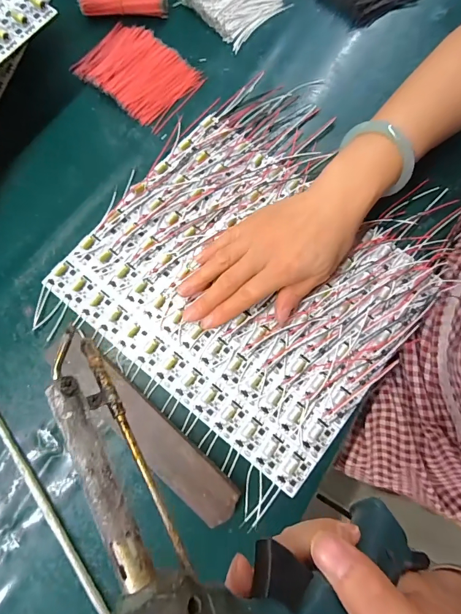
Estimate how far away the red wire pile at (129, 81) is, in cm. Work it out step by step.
Opposite edges: (98, 43), (176, 103)
Physical span: about 10.6 cm
Span in pixels = sqrt((176 - 98)^2 + (103 - 43)^2) = 98 px
Focal length: about 370 px
Depth = focal length * physical span / span in pixels = 370 * 10.6 / 98 = 40.0 cm
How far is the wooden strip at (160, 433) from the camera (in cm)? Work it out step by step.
Opposite edges: (67, 352), (231, 516)
Physical span: about 19.3 cm
Span in pixels = sqrt((231 - 67)^2 + (516 - 352)^2) = 232 px
Depth = focal length * physical span / span in pixels = 370 * 19.3 / 232 = 30.8 cm
